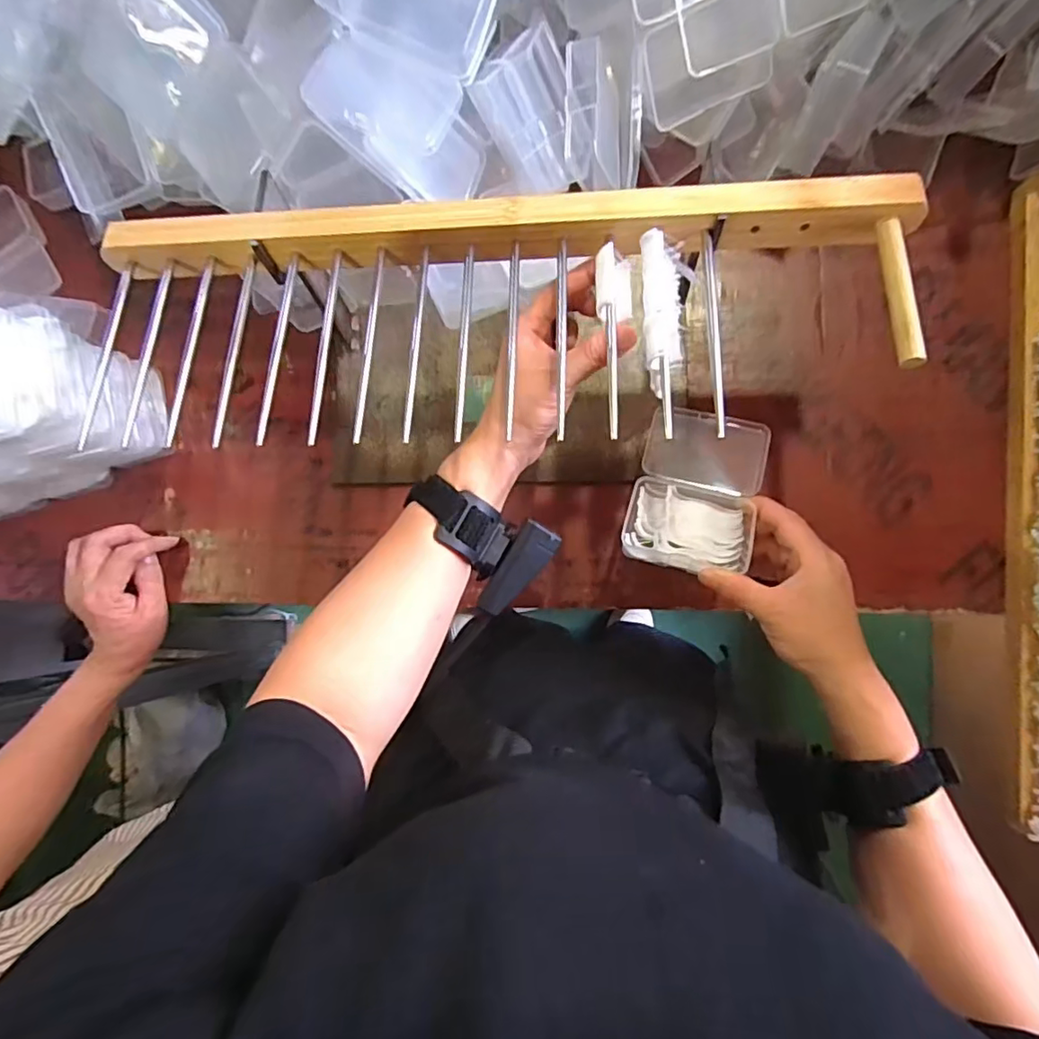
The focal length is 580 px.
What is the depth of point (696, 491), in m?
0.41
